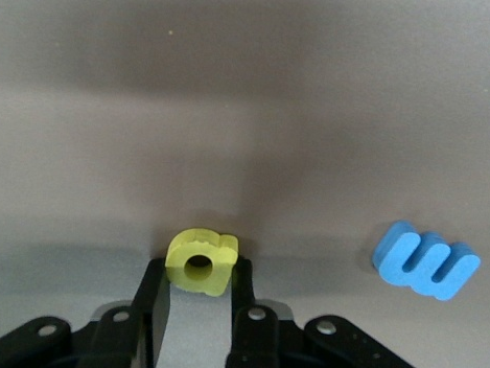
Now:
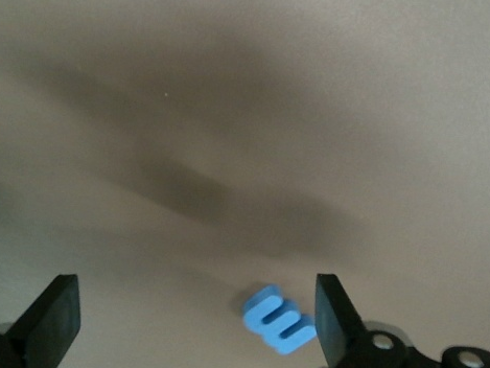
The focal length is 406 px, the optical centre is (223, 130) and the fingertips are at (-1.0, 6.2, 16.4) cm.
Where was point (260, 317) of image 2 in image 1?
[399, 264]
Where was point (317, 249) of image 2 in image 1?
[439, 156]
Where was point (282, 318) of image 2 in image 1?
[427, 257]
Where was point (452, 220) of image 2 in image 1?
out of view
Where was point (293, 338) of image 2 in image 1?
[450, 277]
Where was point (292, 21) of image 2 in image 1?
out of view
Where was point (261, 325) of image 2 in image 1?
[405, 274]
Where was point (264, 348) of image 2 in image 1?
[420, 300]
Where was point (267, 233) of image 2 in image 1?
[368, 159]
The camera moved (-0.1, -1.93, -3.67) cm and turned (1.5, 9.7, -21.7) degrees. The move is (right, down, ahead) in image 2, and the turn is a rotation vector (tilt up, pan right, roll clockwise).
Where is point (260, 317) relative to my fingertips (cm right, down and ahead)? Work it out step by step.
Same point in image 1: (399, 264)
Lens distortion: small
Without the rotation = (399, 264) rotated by (-1.5, -9.7, 21.7) degrees = (265, 311)
Shift in y = 311 - 317 = -6 px, too small to triangulate
Estimated depth ~ 19.5 cm
Right of the camera = (x - centre x) * depth / focal length = (260 - 223) * 19.5 / 406 = 1.8 cm
Down from the camera = (y - centre y) * depth / focal length = (317 - 130) * 19.5 / 406 = 9.0 cm
Offset = (right, down, depth) - fingertips = (1.8, 9.0, 19.5) - (-1.0, 6.2, 16.4) = (2.8, 2.8, 3.1) cm
Would the fingertips close on that exact spot? no
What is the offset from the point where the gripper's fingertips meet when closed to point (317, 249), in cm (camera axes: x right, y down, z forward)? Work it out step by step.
Same point in image 1: (439, 156)
Lens distortion: small
Without the rotation = (439, 156) rotated by (-1.5, -9.7, 21.7) degrees = (335, 225)
Shift in y = 225 - 249 = -24 px
Pixels from centre = 225 - 130 = 95 px
Depth = (focal length * move down - pixels from centre * move ahead) / shift = (406 * (-1.93) - 95 * (-3.67)) / (-24) = (-783.58 - (-348.65)) / (-24) = -434.93 / (-24) = 18.1 cm
Right of the camera = (x - centre x) * depth / focal length = (317 - 223) * 18.1 / 406 = 4.2 cm
Down from the camera = (y - centre y) * depth / focal length = (249 - 130) * 18.1 / 406 = 5.3 cm
Offset = (right, down, depth) - fingertips = (4.2, 5.3, 18.1) - (-1.0, 6.2, 16.4) = (5.2, -0.9, 1.7) cm
Would the fingertips close on that exact spot? no
